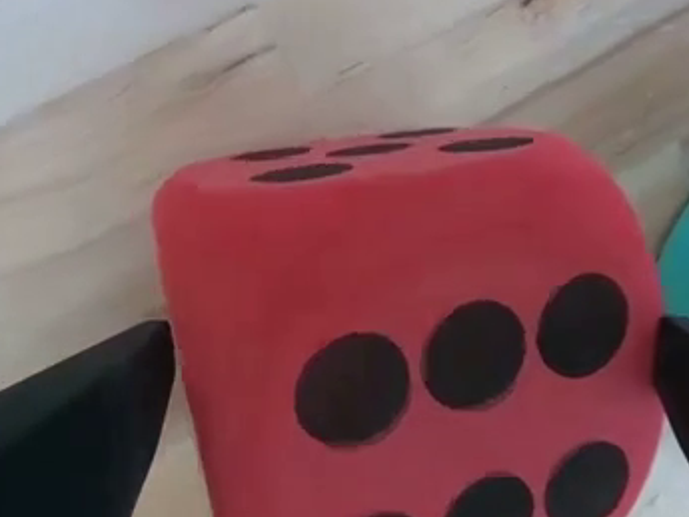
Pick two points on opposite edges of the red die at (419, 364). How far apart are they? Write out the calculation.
Physical size ≈ 7.3 cm
Edge pixels: (186, 383), (652, 347)
Size in pixels = √((652 - 186)² + (383 - 347)²) = 467 px
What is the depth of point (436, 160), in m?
0.10
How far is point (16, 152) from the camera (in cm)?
14.1
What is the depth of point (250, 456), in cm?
8.7
